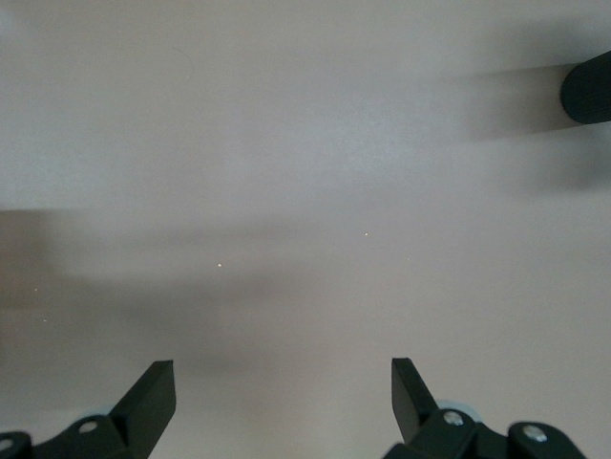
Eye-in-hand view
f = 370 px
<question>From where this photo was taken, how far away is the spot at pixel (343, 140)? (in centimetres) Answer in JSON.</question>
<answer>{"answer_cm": 58.2}</answer>
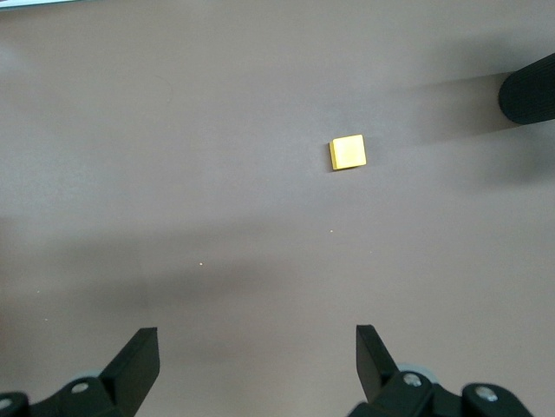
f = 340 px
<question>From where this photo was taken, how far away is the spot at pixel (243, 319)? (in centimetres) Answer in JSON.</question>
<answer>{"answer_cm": 62.2}</answer>
